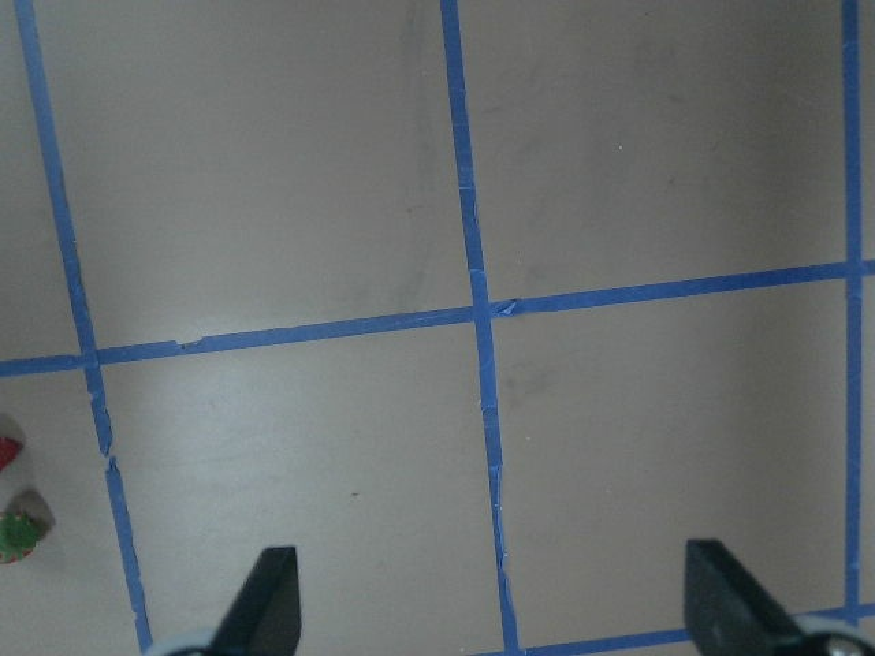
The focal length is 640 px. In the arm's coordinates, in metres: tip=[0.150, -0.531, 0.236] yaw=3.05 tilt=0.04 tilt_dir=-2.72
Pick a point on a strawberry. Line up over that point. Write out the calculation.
Strawberry: pixel (10, 447)
Spot straight below the gripper: (450, 388)
Gap right in the image ≈ -0.275 m
Gap up in the image ≈ -0.028 m
Image right, in the arm's axes = (cos(yaw), sin(yaw)) = (cos(3.05), sin(3.05)) = (-0.996, 0.091)
Image up, in the arm's axes = (-sin(yaw), cos(yaw)) = (-0.091, -0.996)
Move = gap right · image right + gap up · image up = -0.275 · (-0.996, 0.091) + (-0.028) · (-0.091, -0.996) = (0.276, 0.003) m
New position = tip + move = (0.150, -0.531) + (0.276, 0.003) = (0.426, -0.528) m
Distance to move = √(0.276² + 0.003²) = 0.276 m
Lined up before the move (within 0.02 m)? 0.276 ≥ 0.02, so no
